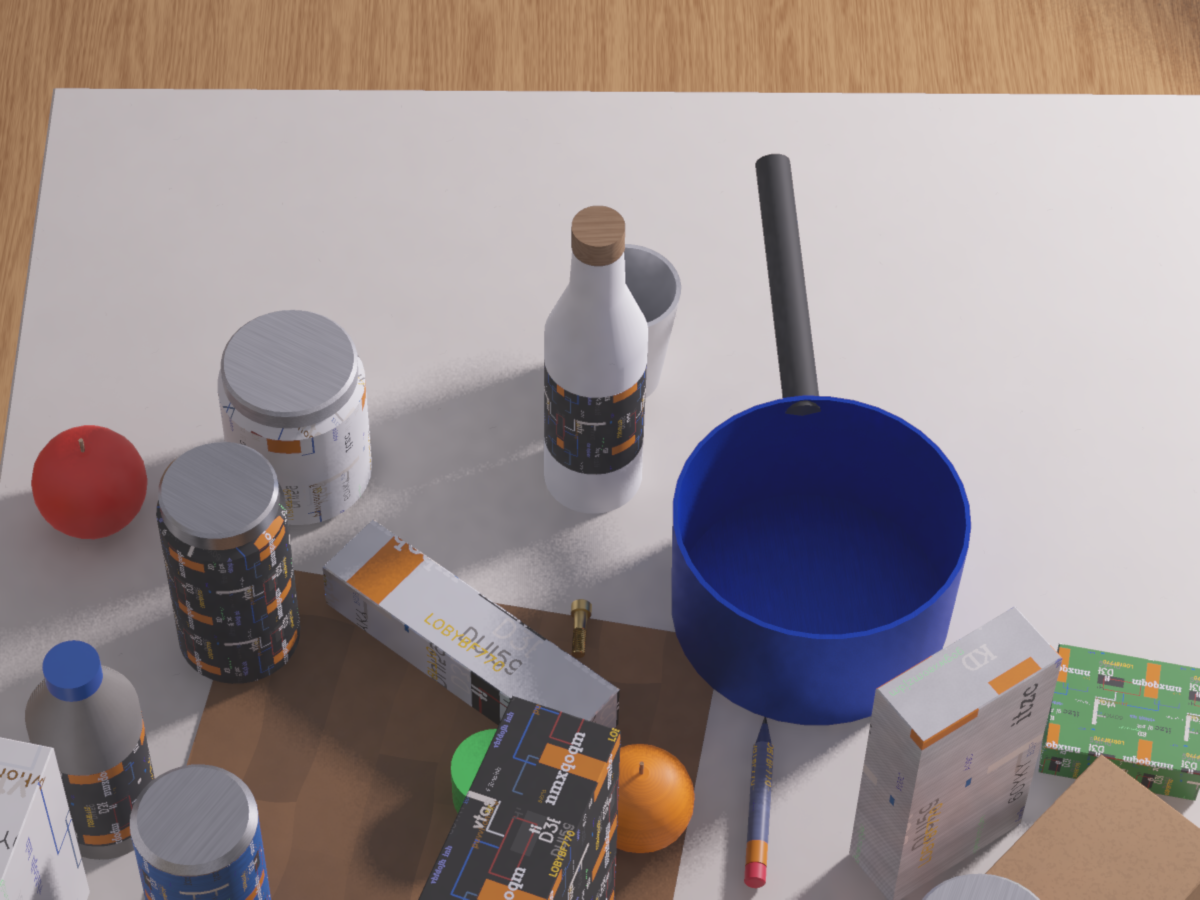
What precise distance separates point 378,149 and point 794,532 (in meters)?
0.409

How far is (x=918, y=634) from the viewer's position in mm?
1692

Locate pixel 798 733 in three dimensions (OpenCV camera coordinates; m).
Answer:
(0.114, 0.163, 1.735)

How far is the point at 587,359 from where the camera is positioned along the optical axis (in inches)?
67.36

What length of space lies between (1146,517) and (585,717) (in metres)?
0.383

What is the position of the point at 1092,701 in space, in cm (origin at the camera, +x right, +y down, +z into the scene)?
(28.1, 14.3, 171.7)

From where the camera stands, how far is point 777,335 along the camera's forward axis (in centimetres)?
178.5

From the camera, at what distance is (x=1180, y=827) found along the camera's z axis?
1.649 metres

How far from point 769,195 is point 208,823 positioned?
0.534 meters

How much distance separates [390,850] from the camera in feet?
5.524

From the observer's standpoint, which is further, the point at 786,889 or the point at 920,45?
the point at 920,45

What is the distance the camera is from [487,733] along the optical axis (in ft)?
5.561

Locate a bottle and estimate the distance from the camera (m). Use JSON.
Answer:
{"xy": [595, 373], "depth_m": 1.716}

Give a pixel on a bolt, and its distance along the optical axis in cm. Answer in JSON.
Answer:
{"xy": [580, 625], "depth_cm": 176.3}

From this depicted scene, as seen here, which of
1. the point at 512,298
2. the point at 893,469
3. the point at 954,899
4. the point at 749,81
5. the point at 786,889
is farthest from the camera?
the point at 749,81

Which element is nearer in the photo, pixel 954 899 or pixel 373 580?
pixel 954 899

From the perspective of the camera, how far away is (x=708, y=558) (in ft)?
5.908

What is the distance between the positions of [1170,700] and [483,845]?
47.8 centimetres

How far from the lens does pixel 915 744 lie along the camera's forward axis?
154.0 centimetres
